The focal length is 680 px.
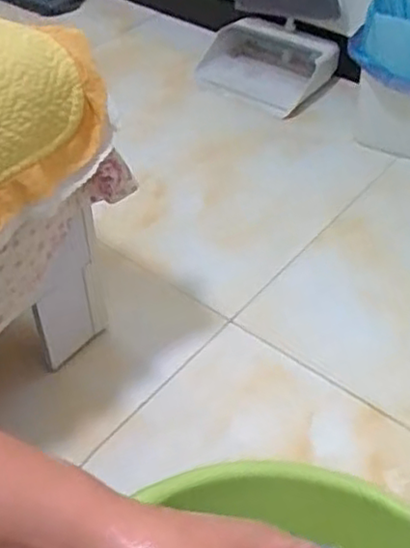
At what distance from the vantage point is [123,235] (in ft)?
3.902

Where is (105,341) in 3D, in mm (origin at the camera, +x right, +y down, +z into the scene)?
(-150, 102, 1029)

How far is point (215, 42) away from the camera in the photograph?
1606mm

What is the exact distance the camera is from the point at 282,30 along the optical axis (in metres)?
1.553

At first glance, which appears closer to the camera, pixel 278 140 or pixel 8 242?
pixel 8 242

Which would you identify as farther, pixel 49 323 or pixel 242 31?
pixel 242 31

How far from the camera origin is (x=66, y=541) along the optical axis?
1.006 ft

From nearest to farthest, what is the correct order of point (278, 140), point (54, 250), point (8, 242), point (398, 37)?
point (8, 242) → point (54, 250) → point (398, 37) → point (278, 140)

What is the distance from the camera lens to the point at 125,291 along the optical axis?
43.83 inches

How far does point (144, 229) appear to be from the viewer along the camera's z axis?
3.952 feet

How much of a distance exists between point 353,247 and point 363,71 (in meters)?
0.354

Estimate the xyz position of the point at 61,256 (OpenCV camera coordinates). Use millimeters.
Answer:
(-178, -22, 844)

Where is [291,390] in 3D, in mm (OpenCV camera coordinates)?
(119, 160, 937)

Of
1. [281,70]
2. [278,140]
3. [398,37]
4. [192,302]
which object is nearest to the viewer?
[192,302]

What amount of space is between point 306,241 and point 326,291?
12.5cm

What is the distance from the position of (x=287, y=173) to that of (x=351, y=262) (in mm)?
257

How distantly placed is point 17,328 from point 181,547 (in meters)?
0.644

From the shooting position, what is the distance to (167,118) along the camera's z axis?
145.8 cm

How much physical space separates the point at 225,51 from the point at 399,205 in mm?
622

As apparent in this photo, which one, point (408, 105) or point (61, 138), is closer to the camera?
point (61, 138)

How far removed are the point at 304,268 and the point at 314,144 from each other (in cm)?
34.5

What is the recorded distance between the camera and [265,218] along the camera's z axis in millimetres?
1218

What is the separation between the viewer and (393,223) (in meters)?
1.214
